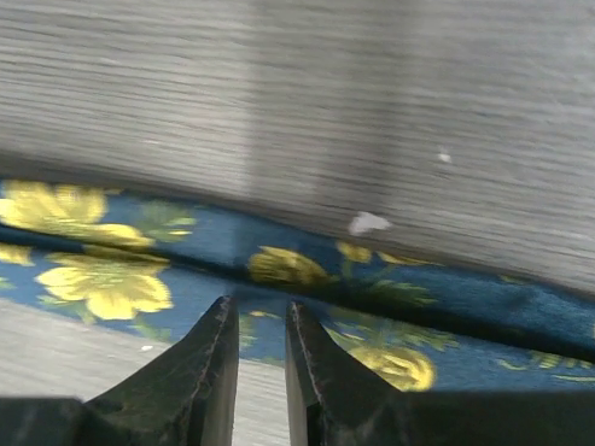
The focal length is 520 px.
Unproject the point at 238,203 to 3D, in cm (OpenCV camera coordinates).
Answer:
(-1.7, -0.6, 14.8)

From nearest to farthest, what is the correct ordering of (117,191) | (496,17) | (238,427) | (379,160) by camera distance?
(496,17)
(379,160)
(117,191)
(238,427)

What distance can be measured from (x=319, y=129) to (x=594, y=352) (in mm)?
91

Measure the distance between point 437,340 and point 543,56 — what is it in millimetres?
73

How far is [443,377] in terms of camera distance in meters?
0.14

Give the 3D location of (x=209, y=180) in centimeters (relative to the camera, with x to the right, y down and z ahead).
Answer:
(-2.5, -1.2, 14.6)

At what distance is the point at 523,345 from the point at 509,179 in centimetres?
4.7

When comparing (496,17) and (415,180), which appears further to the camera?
(415,180)

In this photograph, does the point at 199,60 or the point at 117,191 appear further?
the point at 117,191

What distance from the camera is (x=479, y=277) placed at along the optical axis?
13.7cm

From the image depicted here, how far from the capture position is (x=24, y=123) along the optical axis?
152 millimetres

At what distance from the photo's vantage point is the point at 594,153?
0.12 meters

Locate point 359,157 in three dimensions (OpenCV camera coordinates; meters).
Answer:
(0.015, -0.016, 0.132)

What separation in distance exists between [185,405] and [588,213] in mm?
103

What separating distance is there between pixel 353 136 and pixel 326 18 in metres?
0.03

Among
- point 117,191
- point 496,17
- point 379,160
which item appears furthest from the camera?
point 117,191

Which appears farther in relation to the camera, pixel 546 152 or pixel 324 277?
pixel 324 277

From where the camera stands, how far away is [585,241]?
129 millimetres

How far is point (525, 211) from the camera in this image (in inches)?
5.06

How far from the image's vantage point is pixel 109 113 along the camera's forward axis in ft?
0.47

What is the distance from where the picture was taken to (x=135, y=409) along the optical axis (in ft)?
0.23

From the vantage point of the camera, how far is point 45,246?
0.534ft
